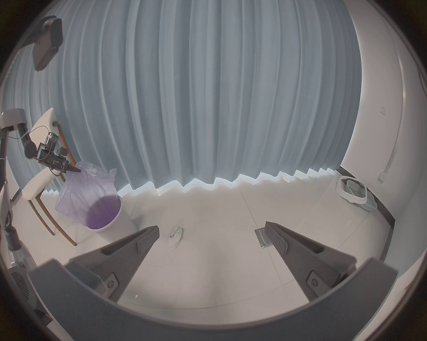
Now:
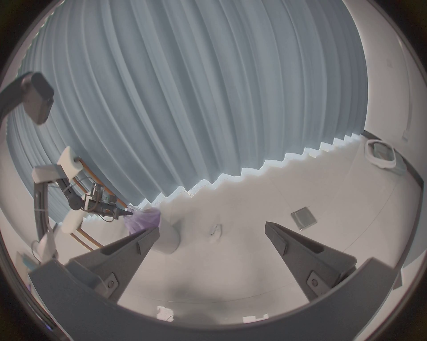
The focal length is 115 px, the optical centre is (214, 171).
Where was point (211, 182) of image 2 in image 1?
[183, 184]
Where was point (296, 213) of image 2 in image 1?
[260, 230]
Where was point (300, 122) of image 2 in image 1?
[280, 146]
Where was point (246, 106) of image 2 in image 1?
[233, 118]
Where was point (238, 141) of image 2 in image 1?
[218, 150]
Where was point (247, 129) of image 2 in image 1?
[229, 141]
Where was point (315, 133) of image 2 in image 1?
[292, 160]
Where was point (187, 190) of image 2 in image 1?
[156, 187]
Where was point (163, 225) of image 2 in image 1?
[123, 217]
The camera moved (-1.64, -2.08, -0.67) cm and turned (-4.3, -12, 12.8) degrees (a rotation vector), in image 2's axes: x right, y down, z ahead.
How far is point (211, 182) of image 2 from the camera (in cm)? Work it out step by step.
Same point in image 1: (183, 184)
Lens distortion: small
Without the rotation = (183, 184) rotated by (4.3, 12, -12.8) degrees = (210, 179)
Disparity in y = 179 - 182 = -3 px, too small to triangulate
Depth by eye ≈ 90.3 cm
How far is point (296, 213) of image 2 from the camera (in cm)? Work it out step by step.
Same point in image 1: (260, 230)
Lens distortion: too large to triangulate
Depth by eye ≈ 54.3 cm
